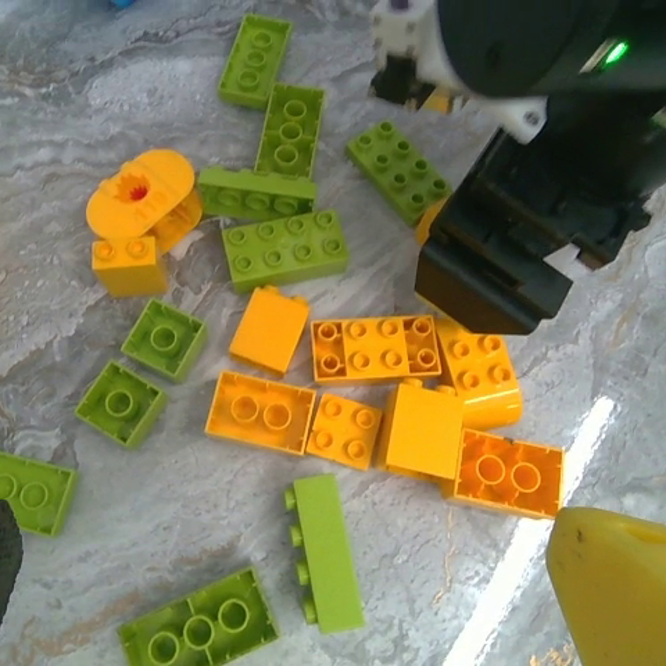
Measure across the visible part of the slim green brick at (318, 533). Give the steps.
True span ≈ 6.4 cm
Edge pixels: (308, 478), (338, 632)
Span in pixels = √((338 - 308)² + (632 - 478)²) = 157 px
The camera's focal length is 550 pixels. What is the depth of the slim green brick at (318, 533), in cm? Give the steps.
Depth = focal length · true span / span in pixels = 550 · 6.4 / 157 = 22.4 cm
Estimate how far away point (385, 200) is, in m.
0.322
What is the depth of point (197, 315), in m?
0.300
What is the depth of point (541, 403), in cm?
28.6
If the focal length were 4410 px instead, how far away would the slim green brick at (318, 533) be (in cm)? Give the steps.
Depth = focal length · true span / span in pixels = 4410 · 6.4 / 157 = 179.8 cm
